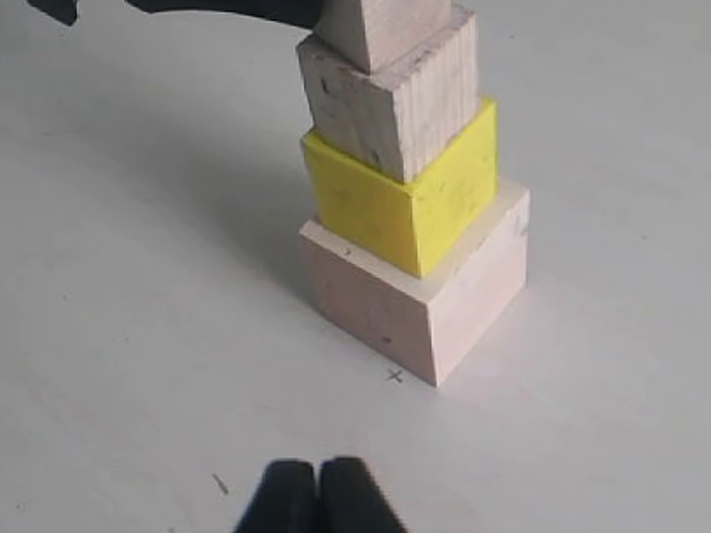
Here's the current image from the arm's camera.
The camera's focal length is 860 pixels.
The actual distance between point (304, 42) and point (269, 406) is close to 8.2 in.
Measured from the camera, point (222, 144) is 22.8 in away.
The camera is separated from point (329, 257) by 16.6 in.
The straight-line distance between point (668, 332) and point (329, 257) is 7.2 in.
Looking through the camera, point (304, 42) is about 13.0 in away.
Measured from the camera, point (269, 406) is 18.2 in away.
